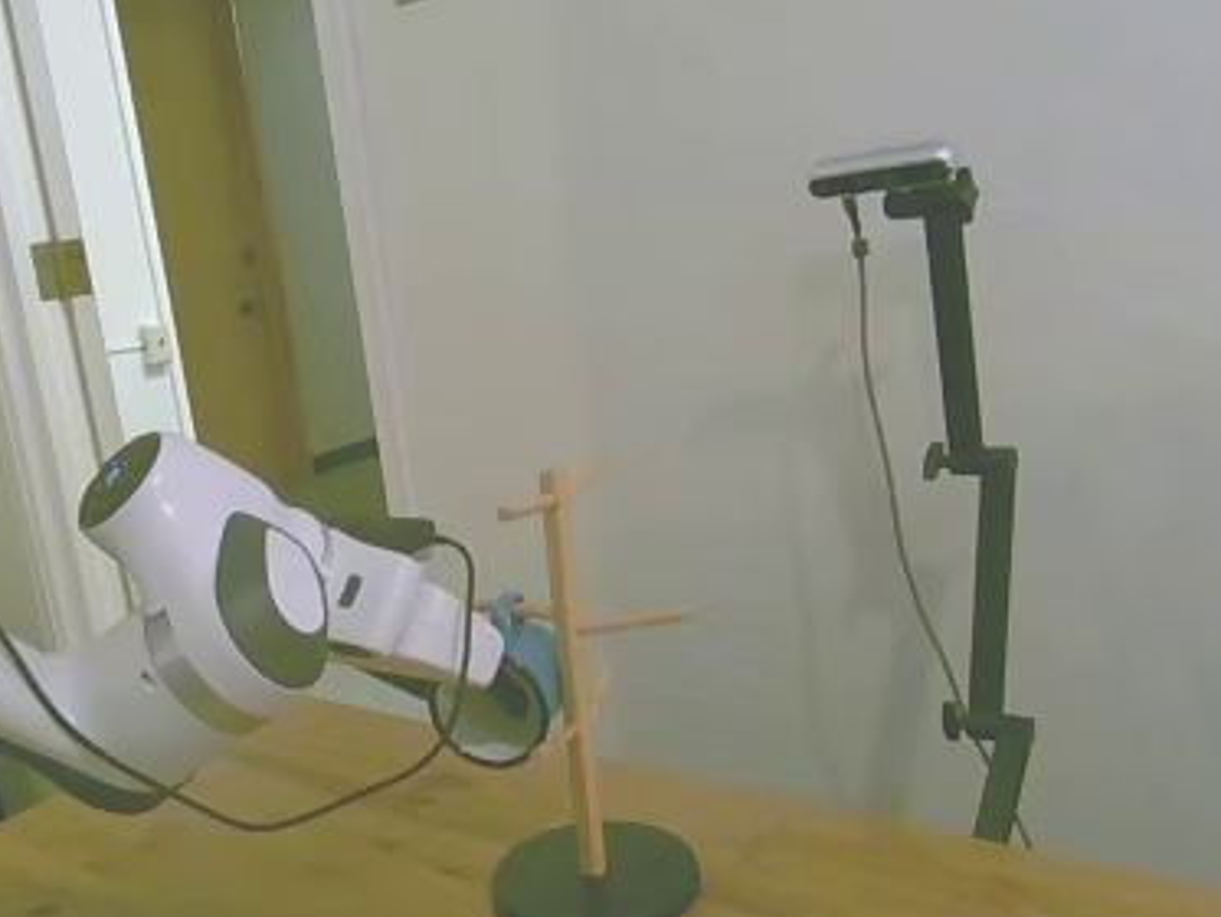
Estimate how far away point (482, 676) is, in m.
0.814
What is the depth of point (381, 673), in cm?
94.2
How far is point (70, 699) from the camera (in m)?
0.709
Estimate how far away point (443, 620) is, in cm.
79.4
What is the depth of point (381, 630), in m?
0.771
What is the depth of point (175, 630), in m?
0.680
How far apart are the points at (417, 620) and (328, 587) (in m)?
0.058
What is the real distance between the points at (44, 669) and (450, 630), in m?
0.239
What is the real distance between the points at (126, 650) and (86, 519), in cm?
8.2
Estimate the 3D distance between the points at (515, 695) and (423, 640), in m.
0.150
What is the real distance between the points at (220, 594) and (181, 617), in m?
0.024
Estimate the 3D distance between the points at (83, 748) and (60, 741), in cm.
1.3
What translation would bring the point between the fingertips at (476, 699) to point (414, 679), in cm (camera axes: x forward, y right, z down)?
0.8, -4.7, -1.4
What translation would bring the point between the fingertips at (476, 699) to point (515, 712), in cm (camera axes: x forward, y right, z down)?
-4.1, 2.8, 0.5
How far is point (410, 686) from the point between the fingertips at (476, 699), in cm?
5.0
